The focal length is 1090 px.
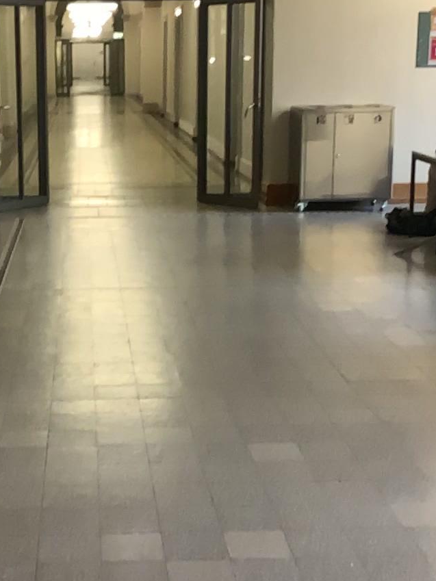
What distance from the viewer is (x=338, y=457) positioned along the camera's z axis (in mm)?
4233

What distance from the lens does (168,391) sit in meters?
4.94

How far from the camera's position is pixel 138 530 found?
3.59 m

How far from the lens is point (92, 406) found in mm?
4725
